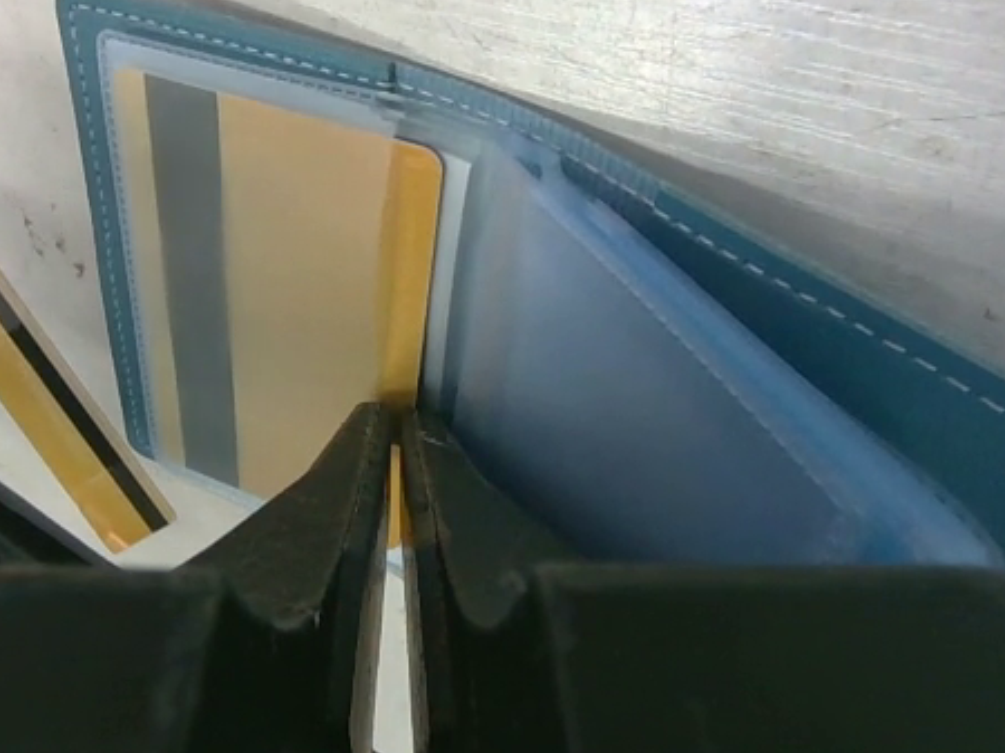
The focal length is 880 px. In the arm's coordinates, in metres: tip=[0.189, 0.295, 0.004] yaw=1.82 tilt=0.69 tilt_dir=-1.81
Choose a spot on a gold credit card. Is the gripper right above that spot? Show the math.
Gold credit card: pixel (18, 360)
Where the gripper would land: (410, 410)
Error right in the image ≈ -0.135 m
Error up in the image ≈ -0.047 m (as if seen from straight overhead; perspective puts the point's pixel above the landing spot)
Image right, in the arm's axes = (cos(yaw), sin(yaw)) = (cos(1.82), sin(1.82)) = (-0.247, 0.969)
Image up, in the arm's axes = (-sin(yaw), cos(yaw)) = (-0.969, -0.247)
Move = error right * image right + error up * image up = -0.135 * (-0.247, 0.969) + (-0.047) * (-0.969, -0.247) = (0.079, -0.119) m
Target = tip + move = (0.189, 0.295) + (0.079, -0.119) = (0.268, 0.176) m
Distance to move = sqrt(0.079^2 + (-0.119)^2) = 0.143 m
Lined up (within 0.02 m)? 0.143 >= 0.02, so no
